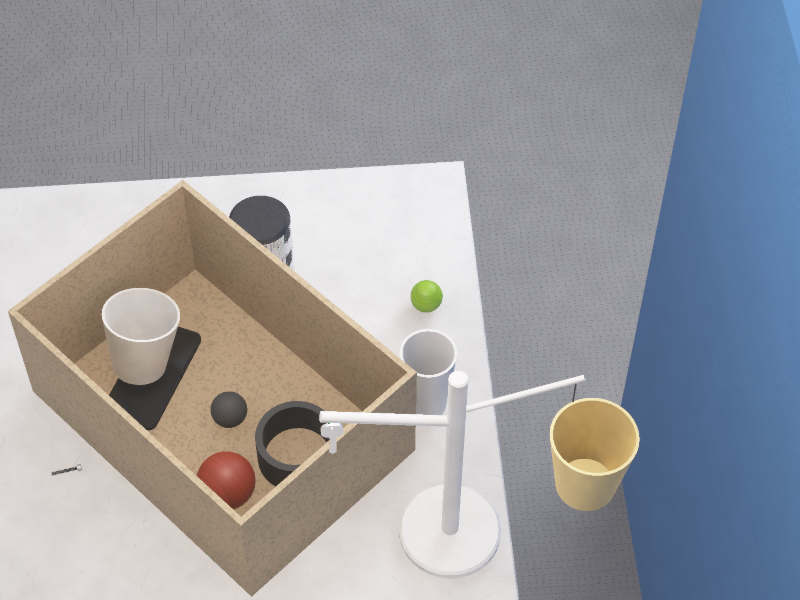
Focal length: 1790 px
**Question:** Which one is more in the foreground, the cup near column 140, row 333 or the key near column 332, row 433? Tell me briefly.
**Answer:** the key

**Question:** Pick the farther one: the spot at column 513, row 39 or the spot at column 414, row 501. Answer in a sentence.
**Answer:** It would be the spot at column 513, row 39.

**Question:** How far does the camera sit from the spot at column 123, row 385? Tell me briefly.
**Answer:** Approximately 2.12 m.

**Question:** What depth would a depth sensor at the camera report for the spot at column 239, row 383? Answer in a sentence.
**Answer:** Its depth is about 2.13 m.

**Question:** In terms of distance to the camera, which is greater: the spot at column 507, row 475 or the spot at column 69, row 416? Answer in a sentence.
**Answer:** It's the spot at column 507, row 475.

